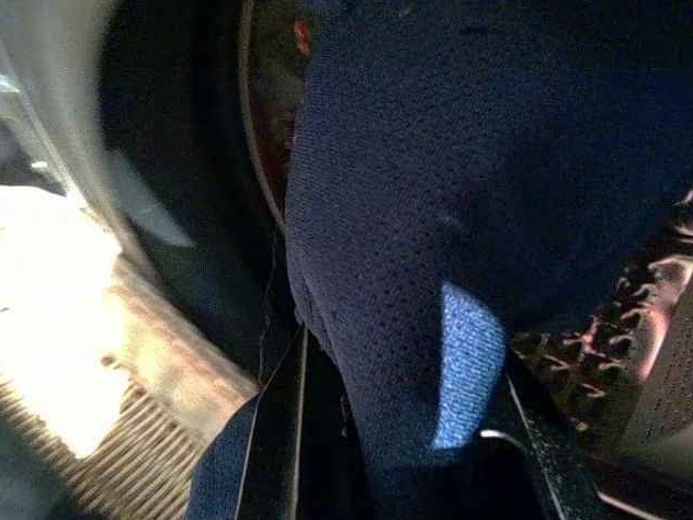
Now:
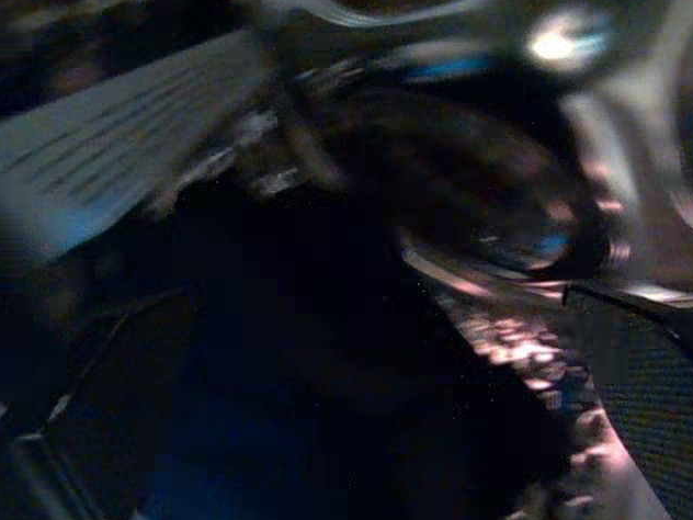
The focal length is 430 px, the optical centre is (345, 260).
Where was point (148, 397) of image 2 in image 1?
on the gripper
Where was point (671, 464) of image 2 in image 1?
on the gripper
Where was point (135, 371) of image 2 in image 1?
on the gripper
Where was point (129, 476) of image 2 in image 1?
on the gripper
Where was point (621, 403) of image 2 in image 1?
on the gripper
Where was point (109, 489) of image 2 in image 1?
on the gripper
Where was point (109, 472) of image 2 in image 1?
on the gripper
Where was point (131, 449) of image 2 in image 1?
on the gripper
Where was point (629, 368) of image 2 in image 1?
on the gripper
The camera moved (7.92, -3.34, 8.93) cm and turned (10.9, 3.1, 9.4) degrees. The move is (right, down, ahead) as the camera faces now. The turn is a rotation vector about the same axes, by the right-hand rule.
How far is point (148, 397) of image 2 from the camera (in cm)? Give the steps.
Same point in image 1: it moves with the camera, so can't triangulate
Depth ~ 8.2 cm
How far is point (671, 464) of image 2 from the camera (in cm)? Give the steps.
Same point in image 1: it moves with the camera, so can't triangulate
Depth ~ 7.2 cm
